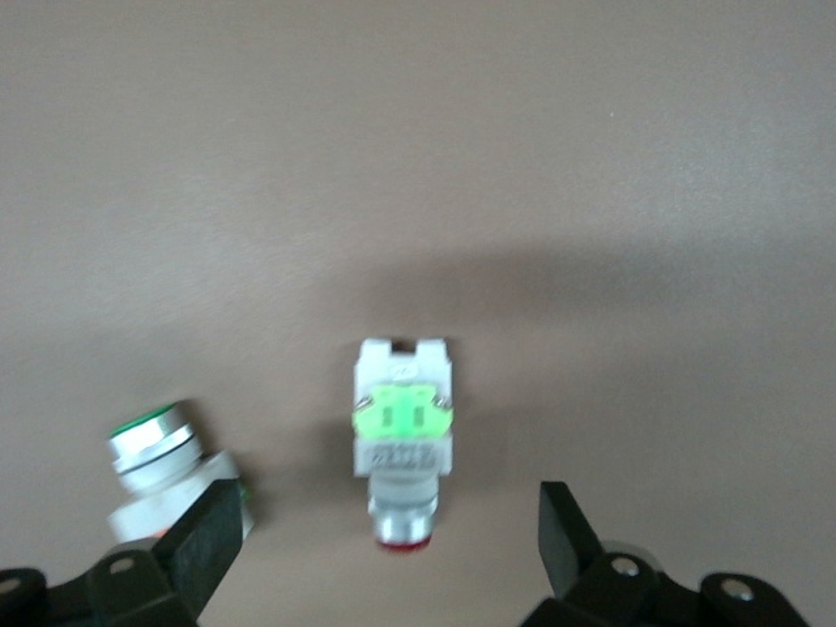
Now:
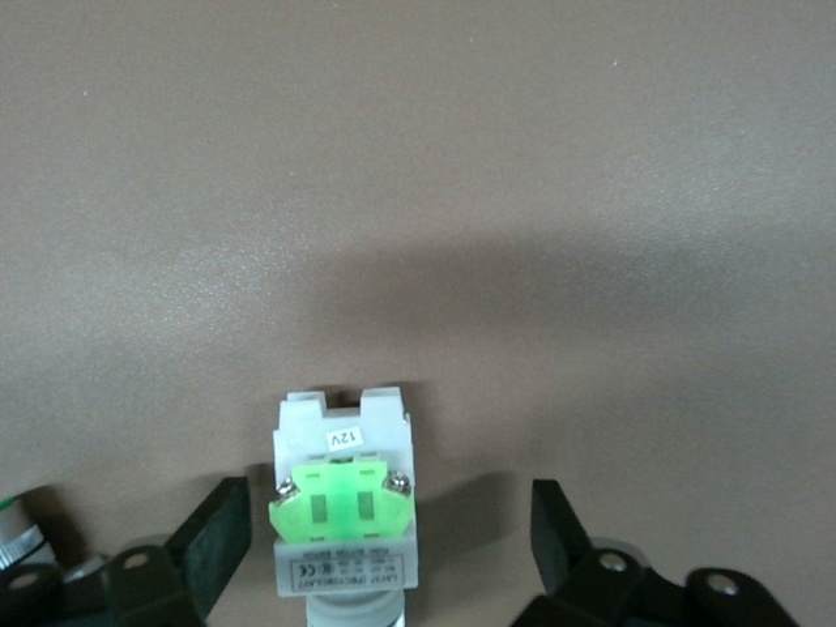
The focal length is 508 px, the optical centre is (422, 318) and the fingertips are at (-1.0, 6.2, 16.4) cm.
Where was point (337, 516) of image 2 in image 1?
[399, 422]
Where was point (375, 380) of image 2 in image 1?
[427, 334]
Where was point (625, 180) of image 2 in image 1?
[614, 200]
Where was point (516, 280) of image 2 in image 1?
[531, 268]
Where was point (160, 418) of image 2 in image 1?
[271, 354]
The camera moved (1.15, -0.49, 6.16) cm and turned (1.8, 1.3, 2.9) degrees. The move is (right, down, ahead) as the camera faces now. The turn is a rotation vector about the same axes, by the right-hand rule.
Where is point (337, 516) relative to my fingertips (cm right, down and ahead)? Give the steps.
Match in image 1: (399, 422)
Lens distortion: small
With the camera's turn undone = (399, 422) rotated by (-1.8, -1.3, -2.9) degrees = (393, 440)
Parallax in y = 440 − 516 = -76 px
Pixels from centre = 440 − 318 = 122 px
Depth = (focal length × move down − pixels from centre × move ahead) ÷ parallax = (508 × (-0.49) − 122 × 6.16) ÷ (-76) = (-248.92 − 751.52) ÷ (-76) = -1000.44 ÷ (-76) = 13.2 cm
Right of the camera = (x − centre x) × depth ÷ focal length = (337 − 422) × 13.2 ÷ 508 = -2.2 cm
Down from the camera = (y − centre y) × depth ÷ focal length = (516 − 318) × 13.2 ÷ 508 = 5.1 cm
Offset = (right, down, depth) − fingertips = (-2.2, 5.1, 13.2) − (-1.0, 6.2, 16.4) = (-1.2, -1.1, -3.2) cm
Between the fingers? maybe
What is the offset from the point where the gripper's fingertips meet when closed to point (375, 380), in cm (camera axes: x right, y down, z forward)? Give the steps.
Match in image 1: (427, 334)
Lens distortion: small
With the camera's turn undone = (427, 334) rotated by (-1.8, -1.3, -2.9) degrees = (417, 350)
Parallax in x = 417 − 375 = 42 px
Pixels from centre = 417 − 422 = -5 px
Depth = (focal length × move right − pixels from centre × move ahead) ÷ parallax = (508 × 1.15 − (-5) × 6.16) ÷ 42 = (584.2 − (-30.8)) ÷ 42 = 615 ÷ 42 = 14.6 cm
Right of the camera = (x − centre x) × depth ÷ focal length = (375 − 422) × 14.6 ÷ 508 = -1.4 cm
Down from the camera = (y − centre y) × depth ÷ focal length = (380 − 318) × 14.6 ÷ 508 = 1.8 cm
Offset = (right, down, depth) − fingertips = (-1.4, 1.8, 14.6) − (-1.0, 6.2, 16.4) = (-0.4, -4.4, -1.8) cm
Between the fingers? no
